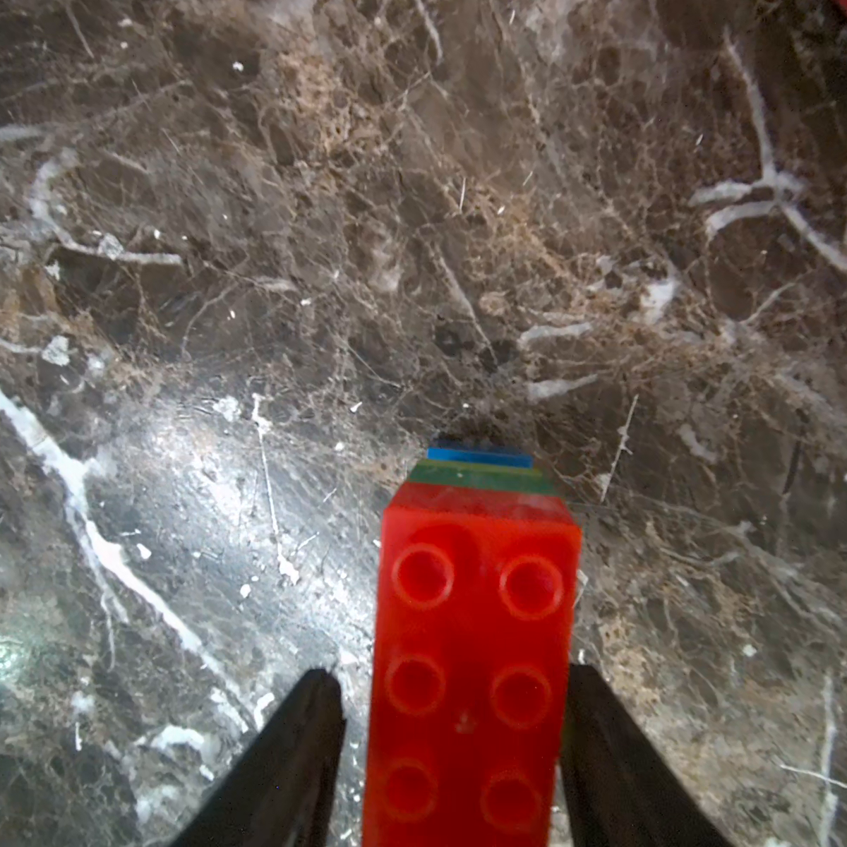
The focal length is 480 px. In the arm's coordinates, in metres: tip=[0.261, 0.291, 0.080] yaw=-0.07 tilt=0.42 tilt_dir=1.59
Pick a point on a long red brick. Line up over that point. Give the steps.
Long red brick: at (471, 733)
Where the gripper would land: (452, 691)
Offset right in the picture ≈ 0.004 m
Offset up in the picture ≈ 0.007 m (as if seen from straight overhead; perspective puts the point's pixel below the landing spot)
Picture right, in the arm's axes = (cos(yaw), sin(yaw)) = (cos(-0.07), sin(-0.07)) = (0.998, -0.070)
Picture up, in the arm's axes = (-sin(yaw), cos(yaw)) = (0.070, 0.998)
Move = offset right · picture right + offset up · picture up = 0.004 · (0.998, -0.070) + 0.007 · (0.070, 0.998) = (0.004, 0.007) m
Target = tip + move = (0.261, 0.291) + (0.004, 0.007) = (0.265, 0.298) m
Distance to move = √(0.004² + 0.007²) = 0.008 m
Already lined up (within 0.02 m)? 0.008 < 0.02, so yes
